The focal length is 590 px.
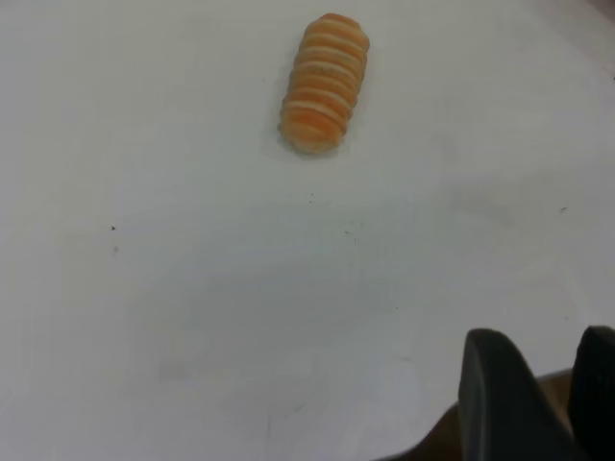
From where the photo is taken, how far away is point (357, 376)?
1.391 feet

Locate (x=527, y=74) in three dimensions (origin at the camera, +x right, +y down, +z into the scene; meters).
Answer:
(0.199, -0.153, 0.554)

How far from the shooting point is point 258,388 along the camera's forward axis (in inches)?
16.61

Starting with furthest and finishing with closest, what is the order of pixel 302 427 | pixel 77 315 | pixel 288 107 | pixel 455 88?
1. pixel 455 88
2. pixel 288 107
3. pixel 77 315
4. pixel 302 427

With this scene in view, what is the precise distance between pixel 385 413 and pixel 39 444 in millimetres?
239

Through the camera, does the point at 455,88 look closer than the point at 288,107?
No

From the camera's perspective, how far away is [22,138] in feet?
1.73

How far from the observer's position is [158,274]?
465 millimetres

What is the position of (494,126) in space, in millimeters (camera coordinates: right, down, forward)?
(160, -100, 526)

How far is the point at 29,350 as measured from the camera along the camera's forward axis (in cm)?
43.9

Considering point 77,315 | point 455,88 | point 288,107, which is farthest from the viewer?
point 455,88

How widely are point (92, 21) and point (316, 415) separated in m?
0.46

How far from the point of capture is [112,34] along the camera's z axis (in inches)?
23.33

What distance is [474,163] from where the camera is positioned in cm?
50.8

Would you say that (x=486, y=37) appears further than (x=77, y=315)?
Yes

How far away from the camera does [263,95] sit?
0.55 m

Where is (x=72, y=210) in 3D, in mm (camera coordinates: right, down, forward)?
(-201, -23, 493)

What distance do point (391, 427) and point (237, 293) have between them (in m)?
0.15

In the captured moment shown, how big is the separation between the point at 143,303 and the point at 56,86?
0.24 m

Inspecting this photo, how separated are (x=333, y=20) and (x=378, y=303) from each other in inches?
10.63

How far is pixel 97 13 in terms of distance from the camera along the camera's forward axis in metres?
0.61

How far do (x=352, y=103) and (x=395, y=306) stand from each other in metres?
0.18
